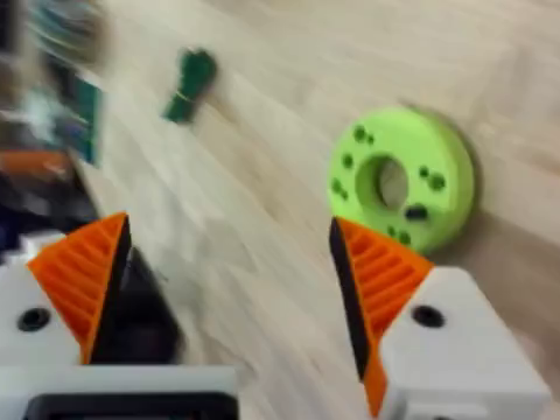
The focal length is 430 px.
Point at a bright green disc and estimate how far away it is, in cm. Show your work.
Position in the image: (403, 134)
Edges: (337, 145), (471, 203)
Span in the image = √((471 - 337)² + (203 - 145)²) = 146 px
Real span ≈ 8.5 cm
Depth = focal length × real span / span in the image = 430 × 8.5 / 146 = 25.0 cm
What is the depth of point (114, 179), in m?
0.75
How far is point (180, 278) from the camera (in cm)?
54.3
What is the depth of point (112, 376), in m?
0.12
